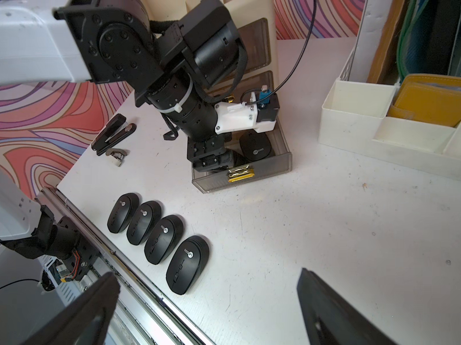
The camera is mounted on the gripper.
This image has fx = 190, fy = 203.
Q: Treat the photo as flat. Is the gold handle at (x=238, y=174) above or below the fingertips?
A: above
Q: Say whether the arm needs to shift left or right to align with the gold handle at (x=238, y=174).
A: right
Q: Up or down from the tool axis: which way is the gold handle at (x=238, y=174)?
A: down
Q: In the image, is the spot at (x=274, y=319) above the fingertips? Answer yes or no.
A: no
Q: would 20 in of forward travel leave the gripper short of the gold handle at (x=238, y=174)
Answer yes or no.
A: no
